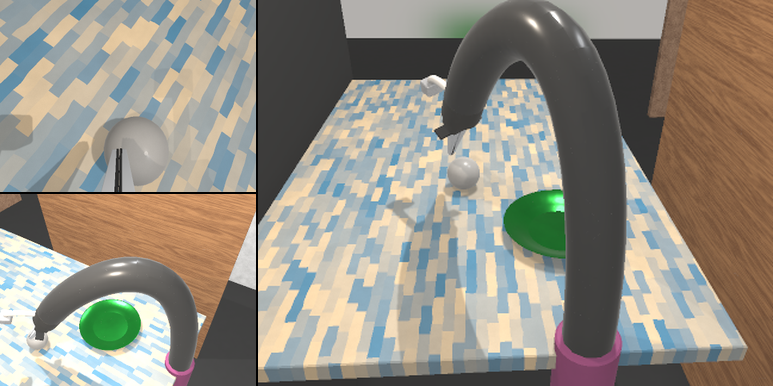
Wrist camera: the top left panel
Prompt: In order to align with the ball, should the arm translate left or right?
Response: right

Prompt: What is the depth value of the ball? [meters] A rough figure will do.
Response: 0.14

